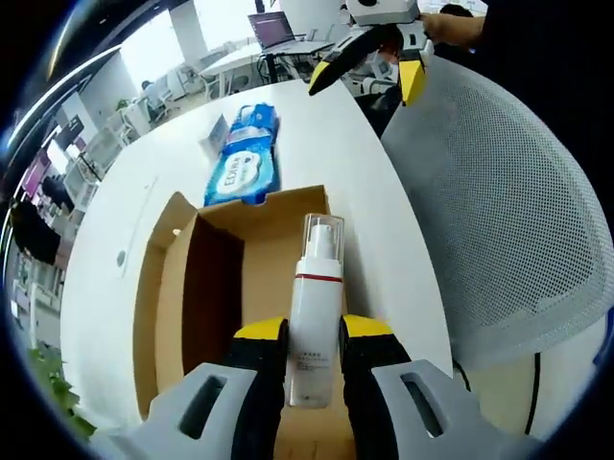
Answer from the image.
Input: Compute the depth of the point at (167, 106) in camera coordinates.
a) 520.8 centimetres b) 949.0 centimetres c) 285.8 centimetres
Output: c
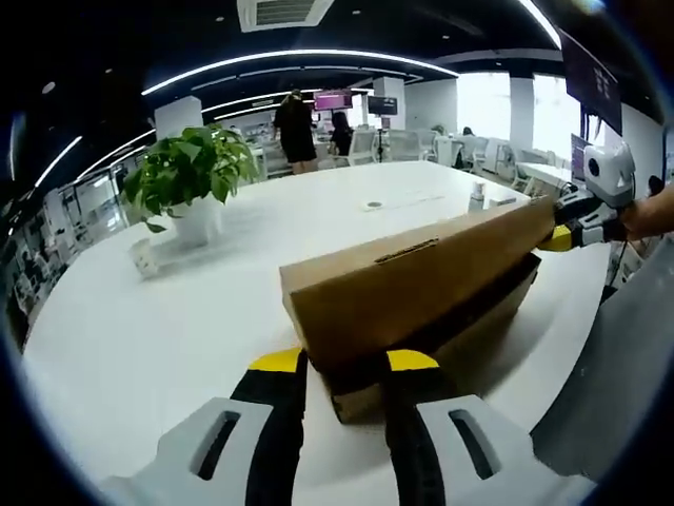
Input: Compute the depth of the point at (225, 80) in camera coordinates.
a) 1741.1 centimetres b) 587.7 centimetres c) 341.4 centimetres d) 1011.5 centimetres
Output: c
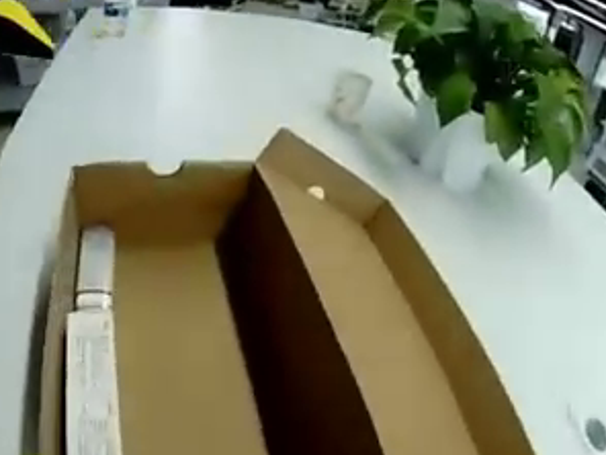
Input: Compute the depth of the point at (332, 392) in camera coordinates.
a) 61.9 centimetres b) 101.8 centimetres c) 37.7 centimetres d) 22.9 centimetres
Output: d
